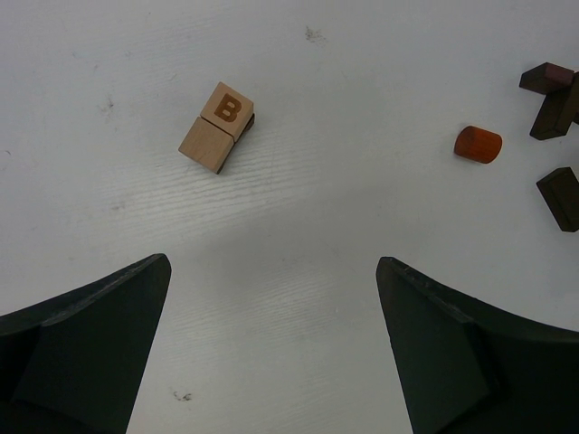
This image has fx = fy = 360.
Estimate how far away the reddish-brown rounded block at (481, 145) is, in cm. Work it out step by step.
Real span ≈ 3.7 cm
Endpoints: (458, 138), (498, 151)
Apparent span = √((498 - 458)² + (151 - 138)²) = 42 px
Distance = focal length × real span / apparent span = 360 × 3.7 / 42 = 31.7 cm
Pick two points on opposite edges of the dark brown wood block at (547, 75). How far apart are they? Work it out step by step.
Real span ≈ 3.0 cm
Endpoints: (542, 93), (551, 64)
Apparent span = √((551 - 542)² + (93 - 64)²) = 30 px
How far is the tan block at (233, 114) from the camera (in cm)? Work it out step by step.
Real span ≈ 3.2 cm
Endpoints: (209, 99), (247, 123)
Apparent span = √((247 - 209)² + (123 - 99)²) = 45 px
Distance = focal length × real span / apparent span = 360 × 3.2 / 45 = 25.6 cm
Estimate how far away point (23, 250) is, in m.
0.307
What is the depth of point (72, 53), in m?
0.303
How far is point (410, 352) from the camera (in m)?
0.111
